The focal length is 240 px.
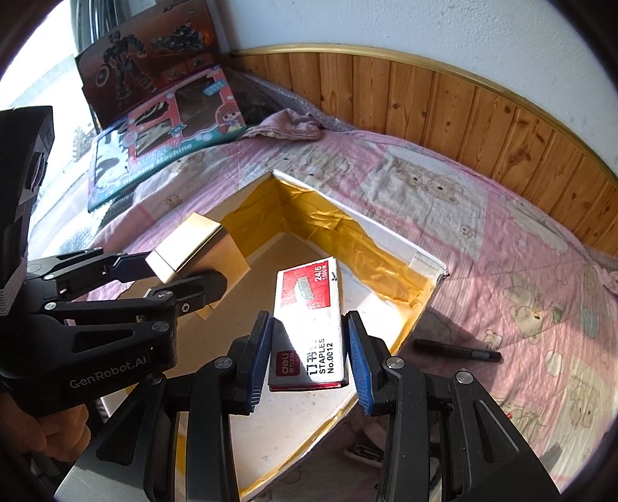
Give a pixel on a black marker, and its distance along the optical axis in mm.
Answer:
[456,350], 232 mm

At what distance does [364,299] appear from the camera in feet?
0.97

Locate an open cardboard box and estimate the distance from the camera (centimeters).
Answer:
(429, 263), 18.9 centimeters

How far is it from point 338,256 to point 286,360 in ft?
0.70

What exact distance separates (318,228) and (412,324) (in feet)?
0.54

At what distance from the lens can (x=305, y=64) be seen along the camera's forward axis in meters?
0.46

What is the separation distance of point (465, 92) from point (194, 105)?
2.095ft

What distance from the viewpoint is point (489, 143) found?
345mm

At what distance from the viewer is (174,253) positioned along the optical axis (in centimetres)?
13.2

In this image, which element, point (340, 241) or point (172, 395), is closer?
point (172, 395)

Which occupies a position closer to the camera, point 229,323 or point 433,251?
point 229,323

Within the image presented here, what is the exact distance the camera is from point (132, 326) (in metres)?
0.07

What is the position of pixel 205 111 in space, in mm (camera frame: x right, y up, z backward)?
(-255, 367, -485)

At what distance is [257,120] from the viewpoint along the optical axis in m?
0.58

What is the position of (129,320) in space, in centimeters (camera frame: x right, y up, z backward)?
(-7.8, -2.9, -8.1)

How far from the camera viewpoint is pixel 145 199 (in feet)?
1.31

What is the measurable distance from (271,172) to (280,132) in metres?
0.28

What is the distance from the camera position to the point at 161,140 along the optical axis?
0.47 meters

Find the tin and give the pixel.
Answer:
(189, 247)

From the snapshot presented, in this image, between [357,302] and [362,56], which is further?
[362,56]
